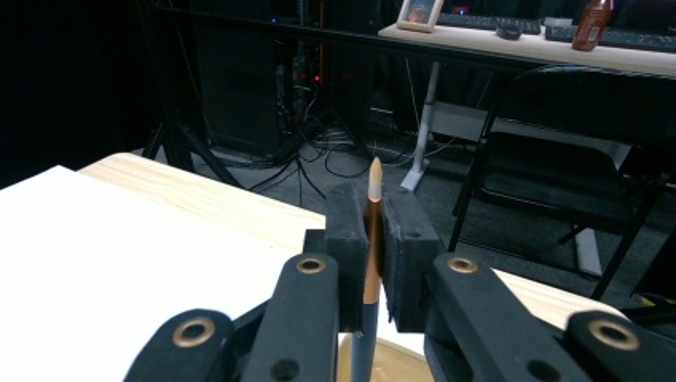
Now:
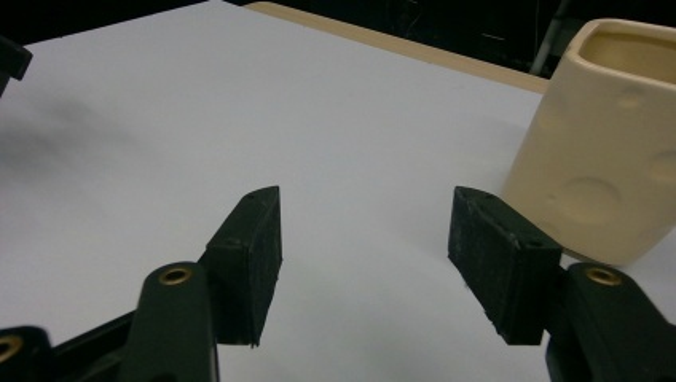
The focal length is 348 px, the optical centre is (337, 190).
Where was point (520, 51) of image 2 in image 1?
[408, 124]
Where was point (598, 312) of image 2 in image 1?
on the gripper
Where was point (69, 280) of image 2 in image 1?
out of view
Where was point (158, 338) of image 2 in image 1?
on the gripper
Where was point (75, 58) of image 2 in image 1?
out of view
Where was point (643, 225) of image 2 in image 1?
out of view
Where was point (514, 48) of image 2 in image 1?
[402, 122]
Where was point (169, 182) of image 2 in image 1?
out of view
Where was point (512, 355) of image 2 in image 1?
out of view
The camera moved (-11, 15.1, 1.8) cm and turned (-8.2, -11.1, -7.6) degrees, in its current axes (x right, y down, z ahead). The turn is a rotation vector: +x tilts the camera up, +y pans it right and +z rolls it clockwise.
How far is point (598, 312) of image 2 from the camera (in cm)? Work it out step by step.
In image 1: it moves with the camera, so can't triangulate
Depth by eye ≈ 5.7 cm
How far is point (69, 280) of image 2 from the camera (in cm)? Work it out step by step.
In image 1: out of view, so can't triangulate
Depth by eye ≈ 19.3 cm
